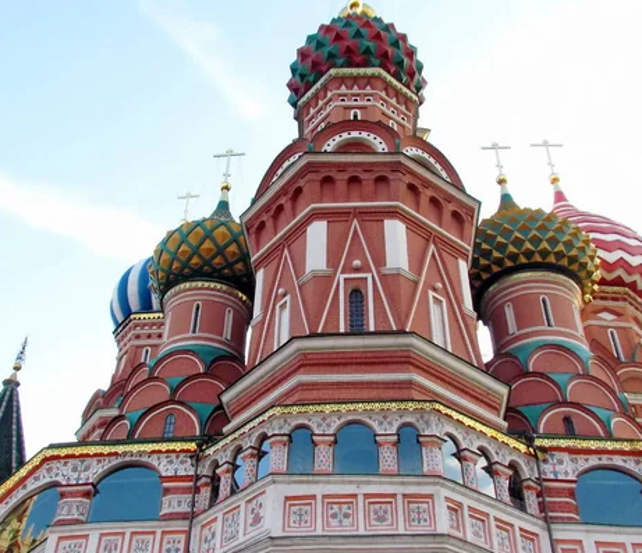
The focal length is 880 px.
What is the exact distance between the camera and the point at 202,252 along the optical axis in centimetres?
1867

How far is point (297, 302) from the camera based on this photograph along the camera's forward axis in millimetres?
13268

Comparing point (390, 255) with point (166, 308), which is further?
point (166, 308)

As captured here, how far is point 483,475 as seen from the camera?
11281mm

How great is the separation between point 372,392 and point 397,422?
2.36ft

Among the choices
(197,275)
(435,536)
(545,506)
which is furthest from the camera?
(197,275)

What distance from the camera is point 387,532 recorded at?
32.5ft

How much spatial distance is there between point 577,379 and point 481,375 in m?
3.69

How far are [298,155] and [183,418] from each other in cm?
508

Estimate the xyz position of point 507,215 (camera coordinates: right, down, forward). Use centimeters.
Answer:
(394, -129, 1854)

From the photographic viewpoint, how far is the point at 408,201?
14.4m

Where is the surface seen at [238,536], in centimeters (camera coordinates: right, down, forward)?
(-98, 311, 1049)

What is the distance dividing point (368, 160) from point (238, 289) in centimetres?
535

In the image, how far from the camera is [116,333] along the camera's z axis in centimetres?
2337

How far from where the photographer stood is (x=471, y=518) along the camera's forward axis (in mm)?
10399

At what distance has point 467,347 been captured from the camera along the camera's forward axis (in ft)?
43.6

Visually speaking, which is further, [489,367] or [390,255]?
[489,367]

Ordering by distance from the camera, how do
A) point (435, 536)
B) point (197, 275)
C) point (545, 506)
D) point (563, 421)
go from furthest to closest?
point (197, 275) > point (563, 421) > point (545, 506) > point (435, 536)

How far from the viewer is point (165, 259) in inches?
746

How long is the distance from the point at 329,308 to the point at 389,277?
1.02 meters

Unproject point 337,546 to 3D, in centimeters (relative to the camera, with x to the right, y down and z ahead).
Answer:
(19, 301, 979)

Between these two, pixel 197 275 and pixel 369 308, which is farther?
pixel 197 275

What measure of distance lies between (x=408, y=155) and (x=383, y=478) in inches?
263
